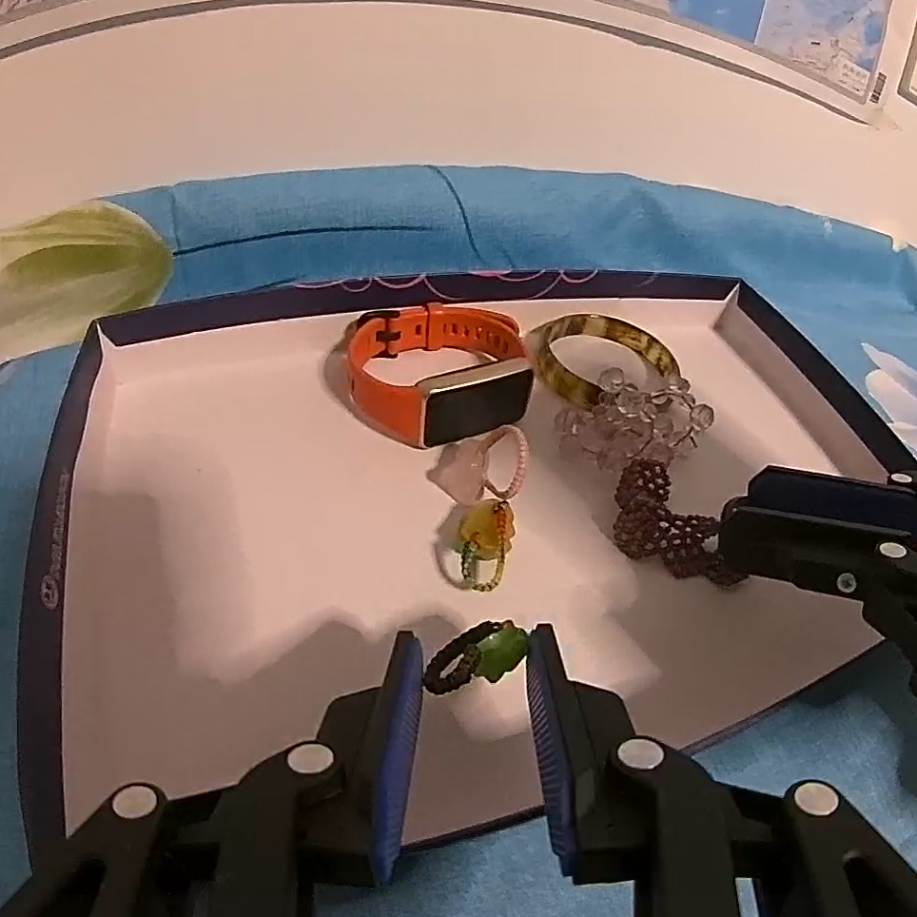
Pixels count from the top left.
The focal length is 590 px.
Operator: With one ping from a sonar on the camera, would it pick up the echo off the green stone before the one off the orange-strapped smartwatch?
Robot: yes
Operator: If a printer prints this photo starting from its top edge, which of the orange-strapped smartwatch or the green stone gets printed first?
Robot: the orange-strapped smartwatch
